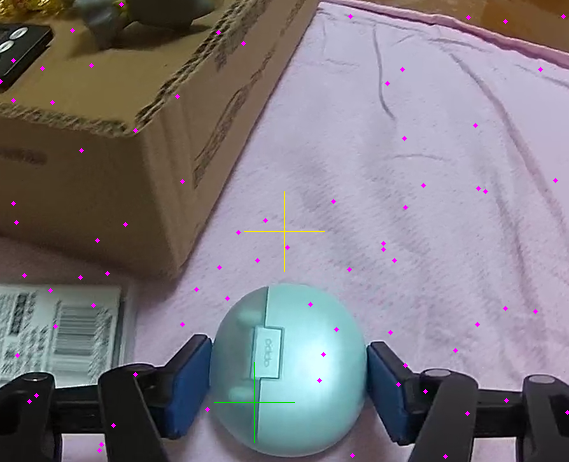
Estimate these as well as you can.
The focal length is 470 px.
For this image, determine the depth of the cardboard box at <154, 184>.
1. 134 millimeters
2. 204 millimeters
1.

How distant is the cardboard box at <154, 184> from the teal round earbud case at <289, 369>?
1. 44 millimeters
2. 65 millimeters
2.

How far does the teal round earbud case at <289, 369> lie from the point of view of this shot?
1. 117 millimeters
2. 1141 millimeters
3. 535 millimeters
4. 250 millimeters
1.

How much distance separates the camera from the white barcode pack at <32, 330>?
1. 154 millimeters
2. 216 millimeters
1.

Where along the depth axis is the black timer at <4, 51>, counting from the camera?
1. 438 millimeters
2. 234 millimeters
2.

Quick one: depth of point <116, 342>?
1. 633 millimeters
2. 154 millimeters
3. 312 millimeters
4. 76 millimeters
2.

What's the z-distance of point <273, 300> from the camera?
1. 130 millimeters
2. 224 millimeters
1.

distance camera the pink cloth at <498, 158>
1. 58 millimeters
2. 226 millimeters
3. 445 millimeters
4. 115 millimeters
2.

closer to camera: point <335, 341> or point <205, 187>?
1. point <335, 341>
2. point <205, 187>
1.

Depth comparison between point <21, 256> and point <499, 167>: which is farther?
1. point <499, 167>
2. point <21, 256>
1.

